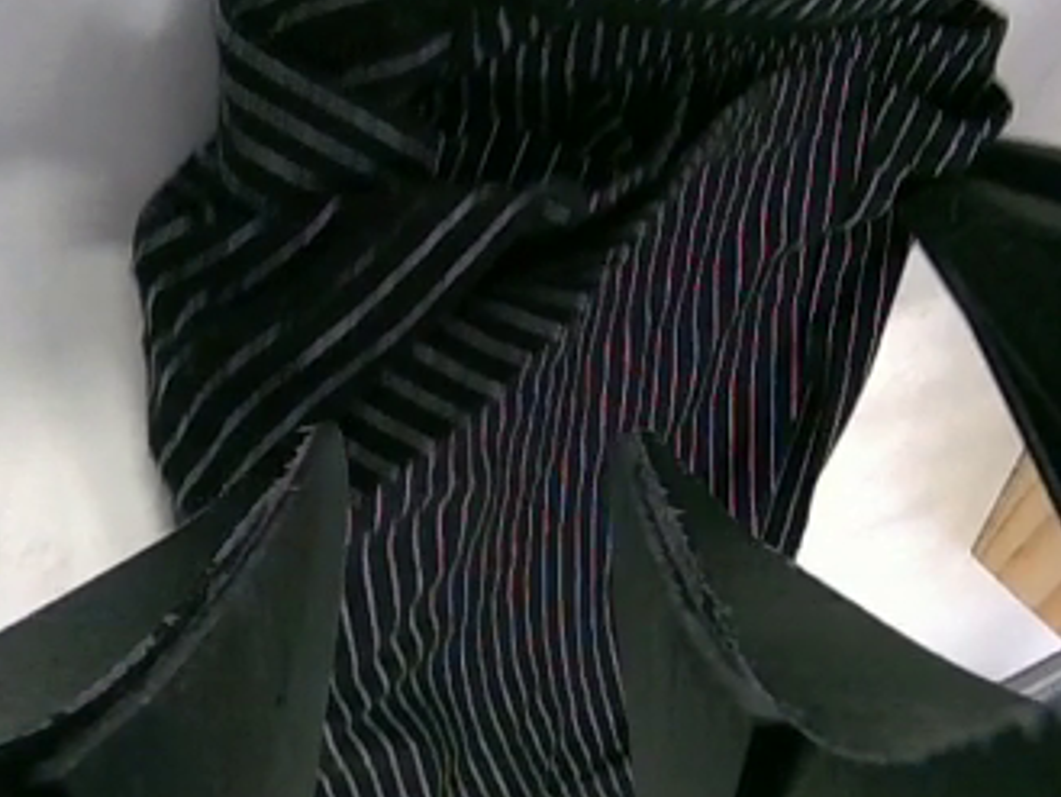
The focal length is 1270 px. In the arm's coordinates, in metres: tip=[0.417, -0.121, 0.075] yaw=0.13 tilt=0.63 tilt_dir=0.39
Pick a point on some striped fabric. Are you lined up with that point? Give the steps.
Striped fabric: at (543, 185)
Going straight down, the gripper lands at: (380, 333)
Offset right in the picture ≈ 0.026 m
Offset up in the picture ≈ 0.013 m
Picture right, in the arm's axes = (cos(yaw), sin(yaw)) = (cos(0.13), sin(0.13)) = (0.992, 0.130)
Picture up, in the arm's axes = (-sin(yaw), cos(yaw)) = (-0.130, 0.992)
Move = offset right × picture right + offset up × picture up = 0.026 × (0.992, 0.130) + 0.013 × (-0.130, 0.992) = (0.024, 0.016) m
Goal = tip + move = (0.417, -0.121) + (0.024, 0.016) = (0.441, -0.105) m
Distance to move = √(0.024² + 0.016²) = 0.029 m
Lined up (within 0.02 m)? 0.029 ≥ 0.02, so no
